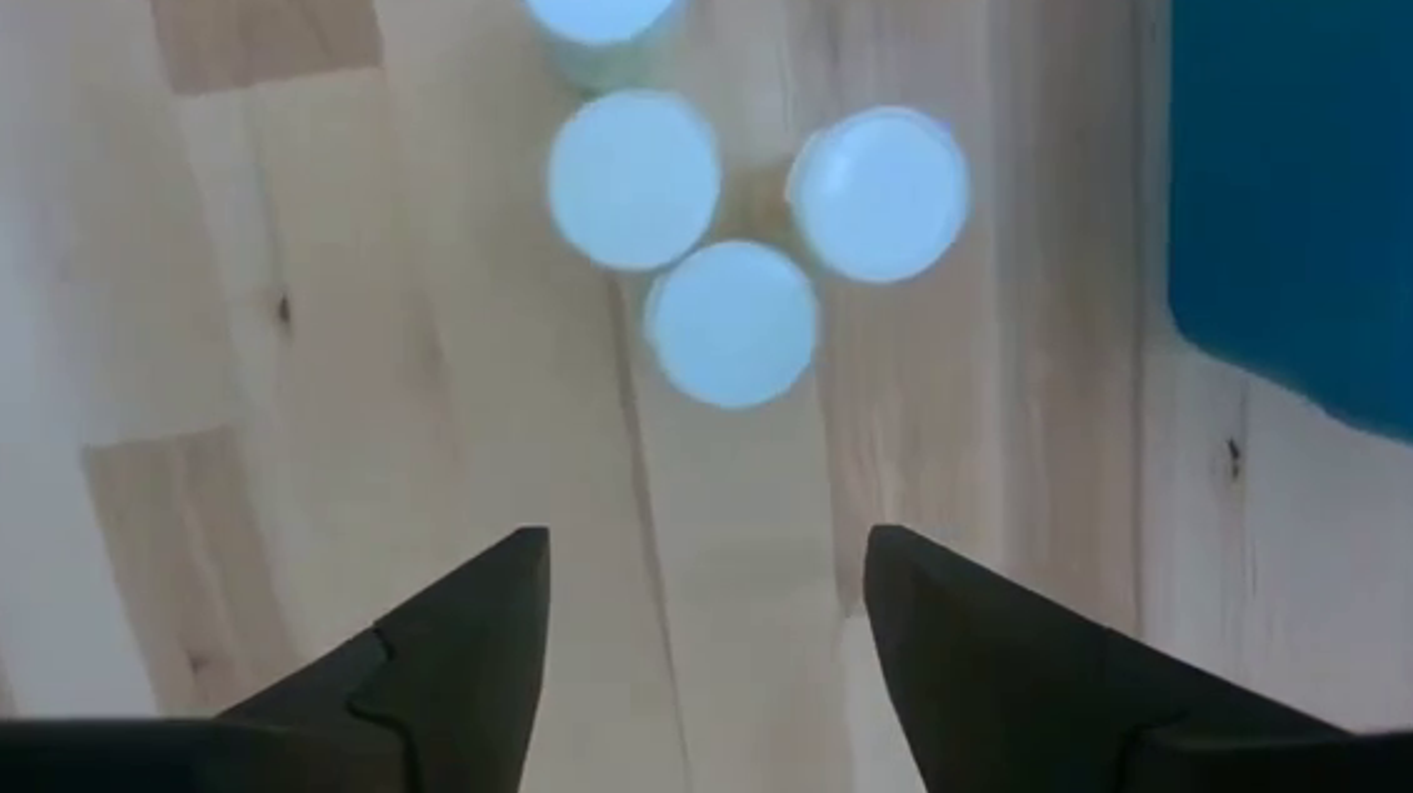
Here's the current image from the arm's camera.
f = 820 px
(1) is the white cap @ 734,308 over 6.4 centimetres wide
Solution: no
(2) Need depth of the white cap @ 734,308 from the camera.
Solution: 12.8 centimetres
